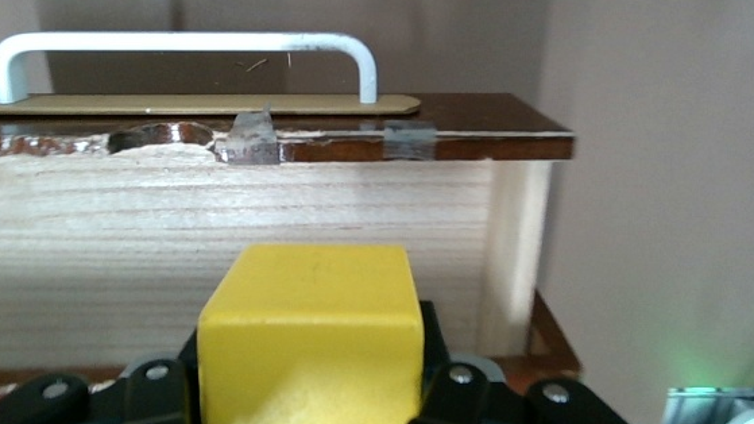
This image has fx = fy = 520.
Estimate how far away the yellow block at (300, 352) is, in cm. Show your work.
Physical size ≈ 5.0 cm
Opposite edges: (198, 352), (421, 352)
Size in the image = 421 - 198 = 223 px
Distance from the camera = focal length * physical size / size in the image = 520 * 5.0 / 223 = 11.7 cm
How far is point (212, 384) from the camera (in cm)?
11.7
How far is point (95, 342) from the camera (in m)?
0.306
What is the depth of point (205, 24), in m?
0.369
